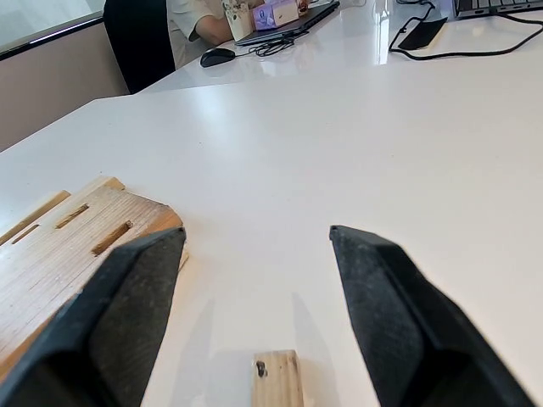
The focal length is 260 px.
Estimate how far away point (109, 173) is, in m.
0.39
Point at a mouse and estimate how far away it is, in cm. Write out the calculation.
Pixel: (214, 57)
Endpoints: (200, 61), (232, 51)
Size in the image = √((232 − 200)² + (61 − 51)²) = 34 px
Real size ≈ 10.0 cm
Depth = focal length × real size ÷ size in the image = 260 × 10.0 ÷ 34 = 76.5 cm
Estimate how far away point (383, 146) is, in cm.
26.4
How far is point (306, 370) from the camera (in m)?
0.14
